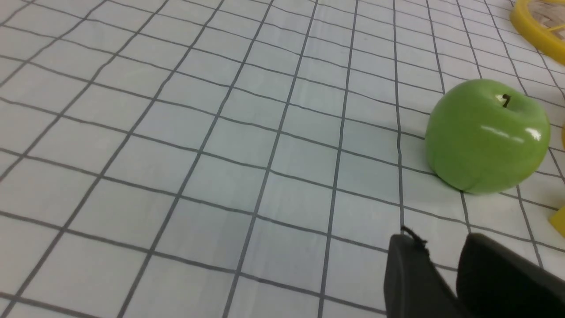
the surface at (474, 105) range from camera (centimetres): 26.4
greater camera distance (the surface at (215, 168), the surface at (7, 223)): surface at (215, 168)
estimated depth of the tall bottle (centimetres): not in frame
camera range to the green apple (centimetres): 25.8
